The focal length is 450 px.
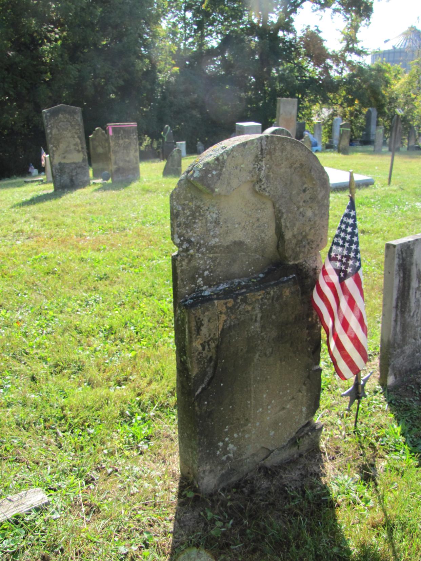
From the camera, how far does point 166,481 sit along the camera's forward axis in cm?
270

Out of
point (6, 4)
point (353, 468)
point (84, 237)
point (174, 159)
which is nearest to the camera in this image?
point (353, 468)

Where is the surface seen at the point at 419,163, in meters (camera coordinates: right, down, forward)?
(7.81, -4.39, 16.77)

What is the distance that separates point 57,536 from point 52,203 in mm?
8980

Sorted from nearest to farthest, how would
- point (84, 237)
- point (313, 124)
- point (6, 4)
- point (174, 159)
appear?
point (84, 237) → point (174, 159) → point (6, 4) → point (313, 124)

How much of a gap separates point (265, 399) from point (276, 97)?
2794 cm

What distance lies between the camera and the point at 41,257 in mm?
6512

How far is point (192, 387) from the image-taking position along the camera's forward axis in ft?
7.81

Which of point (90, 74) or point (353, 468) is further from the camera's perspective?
point (90, 74)

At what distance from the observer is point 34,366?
12.6 ft

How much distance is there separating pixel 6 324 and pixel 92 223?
4.13 metres

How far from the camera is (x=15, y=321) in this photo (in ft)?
15.2

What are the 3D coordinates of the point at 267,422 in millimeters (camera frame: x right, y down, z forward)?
(352, 871, 2746)

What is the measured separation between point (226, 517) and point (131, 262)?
4357 millimetres

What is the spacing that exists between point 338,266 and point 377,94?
2998 centimetres

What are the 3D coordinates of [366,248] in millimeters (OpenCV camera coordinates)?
(2331, -483, 6699)

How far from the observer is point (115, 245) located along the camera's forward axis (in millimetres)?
7109

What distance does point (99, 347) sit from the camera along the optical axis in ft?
13.6

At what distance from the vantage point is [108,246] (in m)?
7.04

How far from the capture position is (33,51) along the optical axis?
20.4 metres

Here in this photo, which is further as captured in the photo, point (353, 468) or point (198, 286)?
point (353, 468)

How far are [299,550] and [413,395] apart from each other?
1827mm

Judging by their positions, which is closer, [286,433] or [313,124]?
[286,433]
